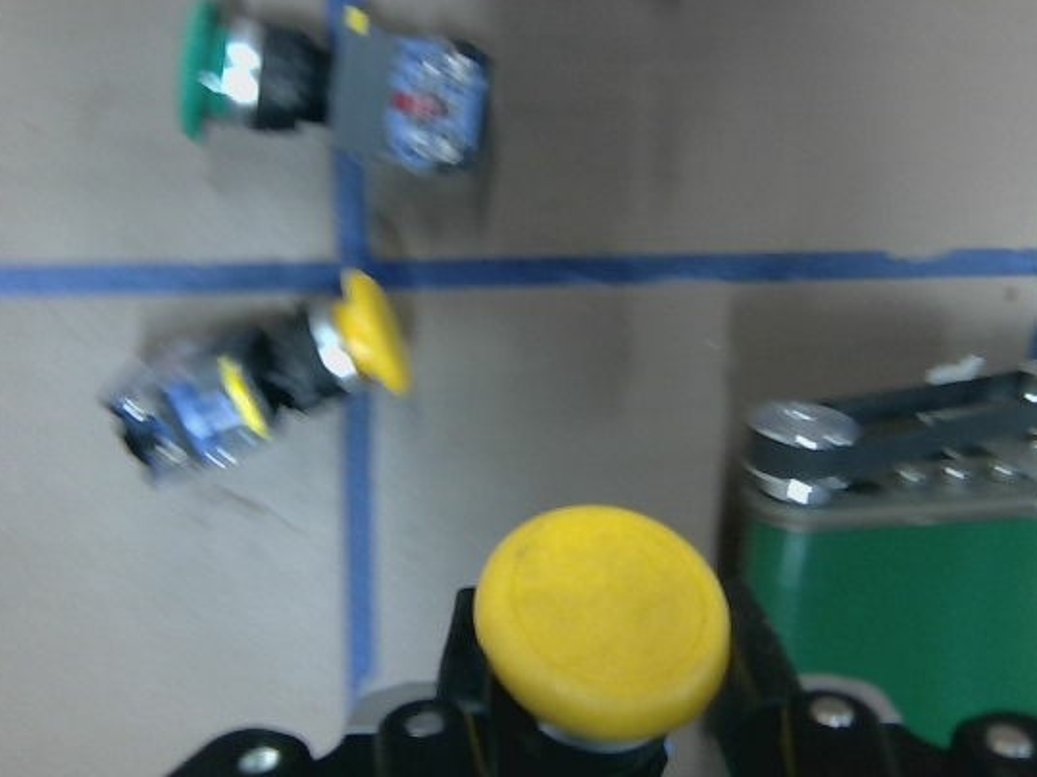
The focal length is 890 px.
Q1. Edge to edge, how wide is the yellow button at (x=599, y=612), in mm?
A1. About 37 millimeters.

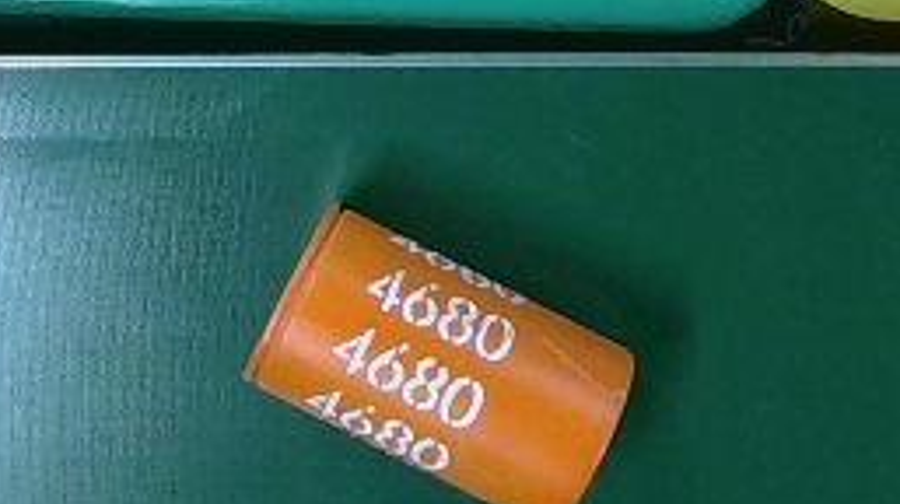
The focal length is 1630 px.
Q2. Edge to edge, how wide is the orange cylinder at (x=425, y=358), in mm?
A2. About 46 millimeters.

